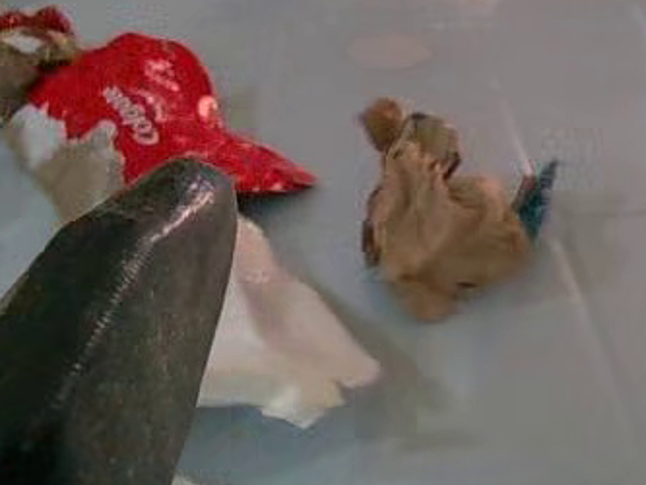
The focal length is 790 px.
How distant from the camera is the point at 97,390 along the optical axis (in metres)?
0.067

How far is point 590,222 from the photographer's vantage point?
303 mm

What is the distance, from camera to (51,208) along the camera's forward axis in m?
0.313

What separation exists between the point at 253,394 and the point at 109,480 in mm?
146

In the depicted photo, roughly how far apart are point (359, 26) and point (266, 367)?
30.0cm

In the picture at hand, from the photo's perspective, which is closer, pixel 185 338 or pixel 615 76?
pixel 185 338

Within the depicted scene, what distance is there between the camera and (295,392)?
0.704ft

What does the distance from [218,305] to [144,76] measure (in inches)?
10.07

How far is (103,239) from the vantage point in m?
0.077

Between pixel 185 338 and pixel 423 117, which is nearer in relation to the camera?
pixel 185 338

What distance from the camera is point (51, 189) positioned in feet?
1.042

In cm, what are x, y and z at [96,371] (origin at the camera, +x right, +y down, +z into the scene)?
(-1.8, 1.0, 6.6)

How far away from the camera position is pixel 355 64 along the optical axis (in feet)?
1.383

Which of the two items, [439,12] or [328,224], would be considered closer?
[328,224]

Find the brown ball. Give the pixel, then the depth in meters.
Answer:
(449, 218), 0.250 meters

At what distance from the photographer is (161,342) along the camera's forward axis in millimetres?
79

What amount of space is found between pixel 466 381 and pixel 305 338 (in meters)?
0.050

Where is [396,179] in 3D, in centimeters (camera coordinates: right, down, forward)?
(2.5, -2.2, 26.3)
